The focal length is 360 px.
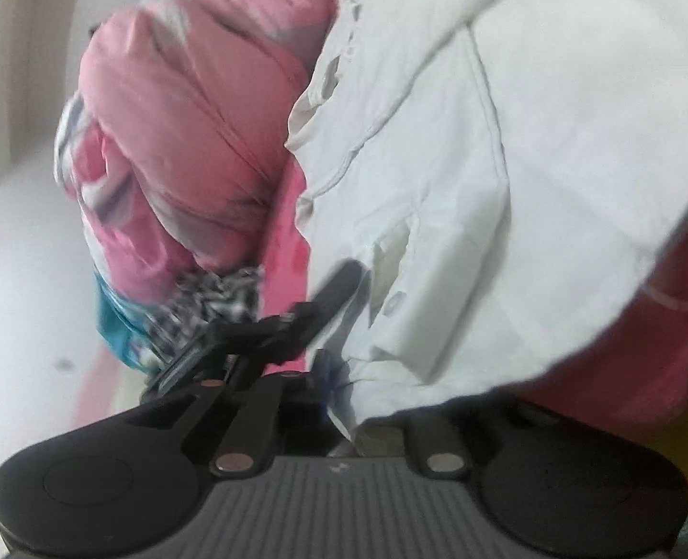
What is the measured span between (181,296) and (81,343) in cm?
100.8

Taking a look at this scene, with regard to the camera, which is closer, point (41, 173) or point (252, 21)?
point (252, 21)

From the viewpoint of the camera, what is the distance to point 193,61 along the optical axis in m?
0.488

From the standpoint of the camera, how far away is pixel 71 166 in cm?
52.1

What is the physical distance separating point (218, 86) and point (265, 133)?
123mm

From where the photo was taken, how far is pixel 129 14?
0.436 meters

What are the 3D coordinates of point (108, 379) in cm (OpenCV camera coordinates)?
(-93.7, 40.1, 116.0)

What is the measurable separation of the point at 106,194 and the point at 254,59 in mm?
369

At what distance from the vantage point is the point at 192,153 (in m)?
0.529

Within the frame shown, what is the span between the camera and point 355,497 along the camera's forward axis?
0.156 feet

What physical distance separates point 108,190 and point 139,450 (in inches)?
26.05

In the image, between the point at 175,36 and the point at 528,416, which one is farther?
the point at 175,36

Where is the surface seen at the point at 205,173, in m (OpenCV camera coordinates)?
(-0.234, -0.180, 0.555)

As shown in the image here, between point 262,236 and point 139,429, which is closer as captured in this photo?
point 139,429

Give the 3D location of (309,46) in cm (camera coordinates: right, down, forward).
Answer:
(-6.4, -44.3, 57.3)

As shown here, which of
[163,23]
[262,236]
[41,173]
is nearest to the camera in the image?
[163,23]

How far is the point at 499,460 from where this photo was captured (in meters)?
0.054

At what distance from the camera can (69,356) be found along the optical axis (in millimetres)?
1182

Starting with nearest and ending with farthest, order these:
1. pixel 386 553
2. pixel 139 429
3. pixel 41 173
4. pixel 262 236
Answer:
pixel 386 553 < pixel 139 429 < pixel 262 236 < pixel 41 173

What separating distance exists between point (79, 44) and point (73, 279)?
6.736ft

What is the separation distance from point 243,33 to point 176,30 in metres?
0.129

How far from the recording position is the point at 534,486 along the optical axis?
0.153 feet

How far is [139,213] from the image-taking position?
23.33 inches
